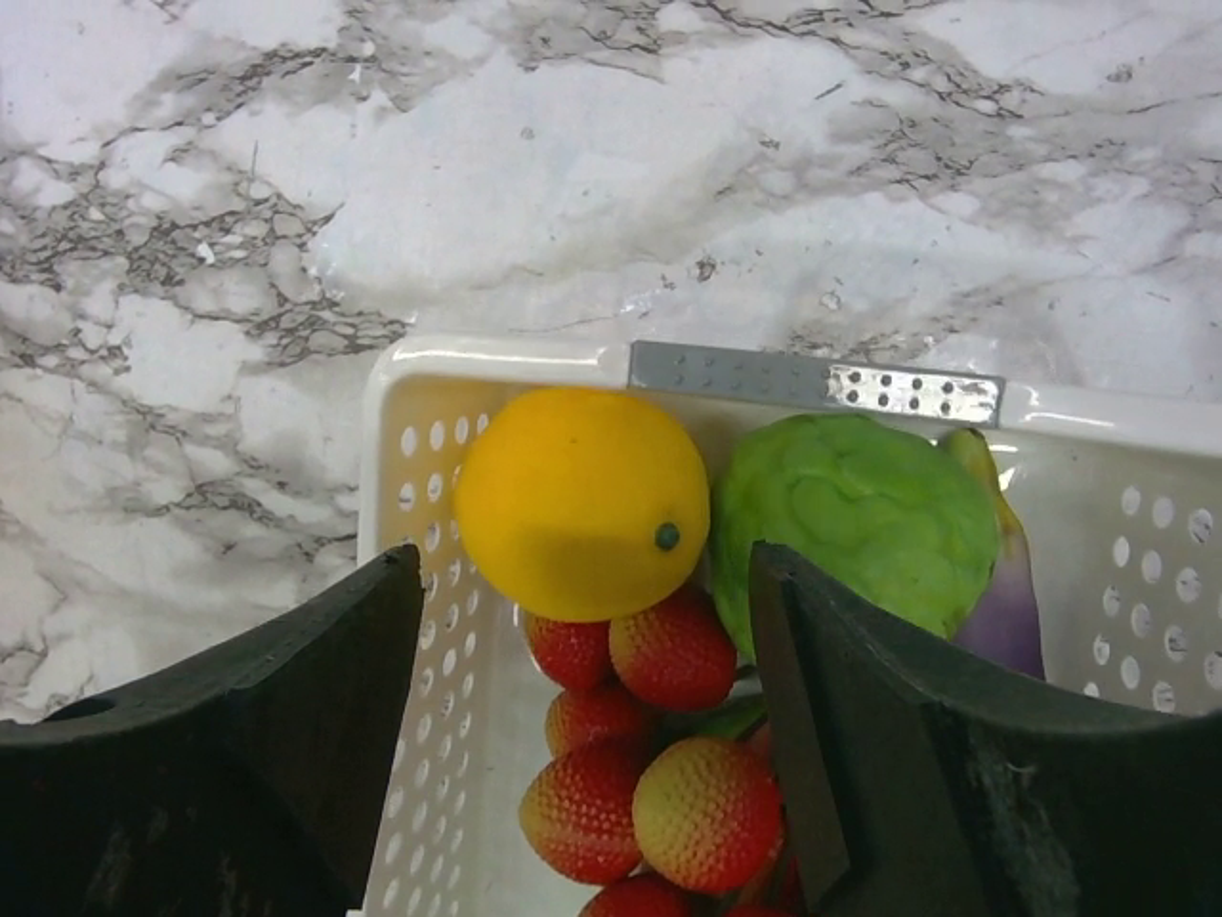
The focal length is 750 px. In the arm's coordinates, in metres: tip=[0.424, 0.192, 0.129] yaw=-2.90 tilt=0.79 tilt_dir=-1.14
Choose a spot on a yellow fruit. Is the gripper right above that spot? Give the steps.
Yellow fruit: at (583, 482)
Spot straight below the gripper: (617, 533)
Gap right in the picture ≈ -0.009 m
Gap up in the picture ≈ 0.011 m
Picture right, in the arm's axes = (cos(yaw), sin(yaw)) = (cos(-2.90), sin(-2.90)) = (-0.971, -0.239)
Picture up, in the arm's axes = (-sin(yaw), cos(yaw)) = (0.239, -0.971)
Move = gap right × picture right + gap up × picture up = -0.009 × (-0.971, -0.239) + 0.011 × (0.239, -0.971) = (0.011, -0.009) m
New position = tip + move = (0.424, 0.192) + (0.011, -0.009) = (0.435, 0.183) m
Length of the move = √(0.011² + (-0.009)²) = 0.014 m
Lined up (within 0.02 m)? 0.014 < 0.02, so yes
